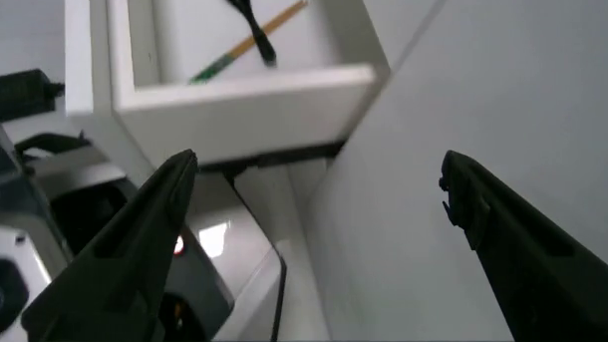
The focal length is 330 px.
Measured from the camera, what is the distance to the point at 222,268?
0.49 m

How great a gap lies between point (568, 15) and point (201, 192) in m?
0.48

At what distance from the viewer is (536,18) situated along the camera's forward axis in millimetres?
139

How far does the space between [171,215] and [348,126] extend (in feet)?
0.96

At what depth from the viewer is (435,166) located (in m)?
0.23

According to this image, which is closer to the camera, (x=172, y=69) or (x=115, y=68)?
(x=115, y=68)

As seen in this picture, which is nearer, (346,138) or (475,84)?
(475,84)

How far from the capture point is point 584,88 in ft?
0.42

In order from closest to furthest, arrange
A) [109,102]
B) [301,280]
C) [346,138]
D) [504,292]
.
[504,292]
[109,102]
[346,138]
[301,280]

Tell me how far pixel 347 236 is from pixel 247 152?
168 millimetres

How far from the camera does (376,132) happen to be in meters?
0.30

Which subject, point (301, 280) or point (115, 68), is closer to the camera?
point (115, 68)

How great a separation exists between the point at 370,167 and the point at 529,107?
0.592 ft

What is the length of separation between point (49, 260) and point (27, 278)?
0.02m

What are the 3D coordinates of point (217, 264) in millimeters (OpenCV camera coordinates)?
(-129, 140, 486)

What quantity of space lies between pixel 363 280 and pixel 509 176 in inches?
10.21

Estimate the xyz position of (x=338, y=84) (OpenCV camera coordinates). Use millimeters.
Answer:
(30, -76, 285)

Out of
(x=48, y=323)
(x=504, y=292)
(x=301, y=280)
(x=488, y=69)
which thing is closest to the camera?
(x=48, y=323)

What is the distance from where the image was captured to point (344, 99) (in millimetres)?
312

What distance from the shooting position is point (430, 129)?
226 mm

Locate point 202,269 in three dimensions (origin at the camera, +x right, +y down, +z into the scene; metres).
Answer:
(-0.147, 0.143, 0.471)

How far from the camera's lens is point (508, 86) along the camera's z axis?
16.1 cm

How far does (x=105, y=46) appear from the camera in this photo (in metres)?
0.25
